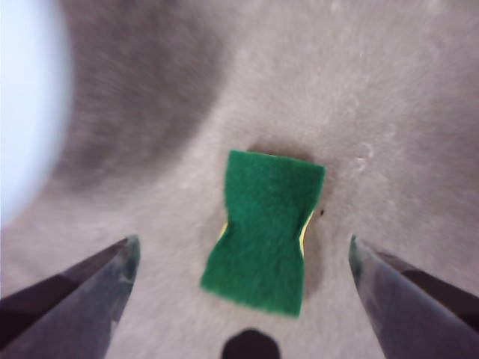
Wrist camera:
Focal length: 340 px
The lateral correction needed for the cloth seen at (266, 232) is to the right.
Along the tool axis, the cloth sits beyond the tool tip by eight centimetres.
